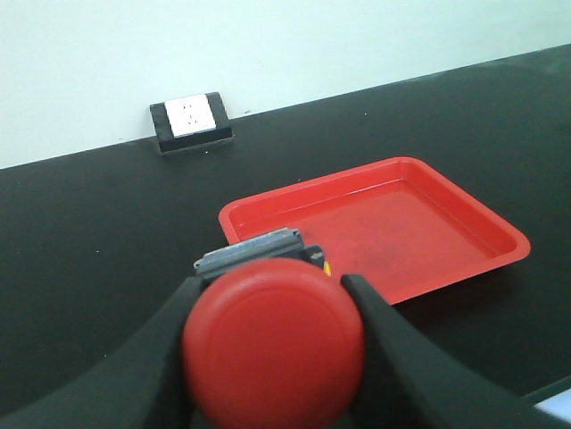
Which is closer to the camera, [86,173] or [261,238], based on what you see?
[261,238]

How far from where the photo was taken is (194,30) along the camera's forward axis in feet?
2.841

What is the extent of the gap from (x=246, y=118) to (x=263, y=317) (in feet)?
2.988

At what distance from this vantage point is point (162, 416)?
0.241 feet

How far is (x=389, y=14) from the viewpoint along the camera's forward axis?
0.986 m

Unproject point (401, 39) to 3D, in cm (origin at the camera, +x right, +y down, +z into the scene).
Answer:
(28.5, -35.9, 102.8)

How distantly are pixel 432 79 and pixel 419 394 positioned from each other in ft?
3.625

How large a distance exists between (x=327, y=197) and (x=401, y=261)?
0.167 m

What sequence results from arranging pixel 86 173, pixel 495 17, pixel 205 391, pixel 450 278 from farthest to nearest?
pixel 495 17 > pixel 86 173 > pixel 450 278 > pixel 205 391

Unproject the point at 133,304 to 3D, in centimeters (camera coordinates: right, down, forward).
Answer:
(-17.6, 13.2, 54.0)

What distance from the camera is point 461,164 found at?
2.416 feet

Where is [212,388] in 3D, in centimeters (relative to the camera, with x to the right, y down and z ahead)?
(-1.3, 3.9, 8.9)

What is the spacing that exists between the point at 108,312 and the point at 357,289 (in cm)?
49.4

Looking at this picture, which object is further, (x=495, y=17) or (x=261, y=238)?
(x=495, y=17)

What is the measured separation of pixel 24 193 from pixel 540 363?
80.7 centimetres

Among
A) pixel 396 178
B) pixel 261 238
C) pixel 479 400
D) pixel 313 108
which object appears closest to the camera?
pixel 479 400

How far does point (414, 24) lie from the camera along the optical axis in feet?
3.345

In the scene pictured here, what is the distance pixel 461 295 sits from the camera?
503 millimetres

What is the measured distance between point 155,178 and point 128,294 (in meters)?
0.286

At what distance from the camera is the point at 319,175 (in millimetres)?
749

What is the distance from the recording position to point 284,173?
30.13 inches

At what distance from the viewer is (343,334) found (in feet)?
0.310
